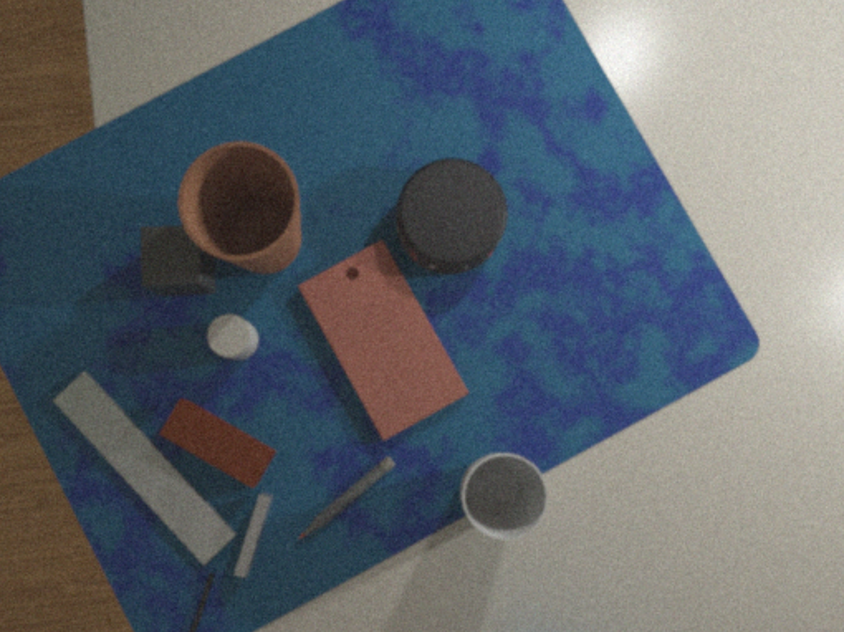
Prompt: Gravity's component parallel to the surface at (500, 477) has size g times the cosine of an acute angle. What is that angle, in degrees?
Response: 90

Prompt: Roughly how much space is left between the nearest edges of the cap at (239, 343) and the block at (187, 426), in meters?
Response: 0.045

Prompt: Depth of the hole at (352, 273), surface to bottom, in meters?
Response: 0.006

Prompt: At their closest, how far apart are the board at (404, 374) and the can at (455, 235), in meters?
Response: 0.012

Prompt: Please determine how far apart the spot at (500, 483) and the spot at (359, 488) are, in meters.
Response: 0.110

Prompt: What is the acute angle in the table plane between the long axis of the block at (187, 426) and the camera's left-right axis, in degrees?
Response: 29

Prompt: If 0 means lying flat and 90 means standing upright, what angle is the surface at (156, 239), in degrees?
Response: 0

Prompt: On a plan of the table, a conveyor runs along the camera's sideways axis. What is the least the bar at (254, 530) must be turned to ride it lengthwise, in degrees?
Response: 73

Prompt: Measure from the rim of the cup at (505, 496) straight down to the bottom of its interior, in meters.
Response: 0.070

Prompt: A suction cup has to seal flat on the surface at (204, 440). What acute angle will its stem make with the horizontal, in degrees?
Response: 90

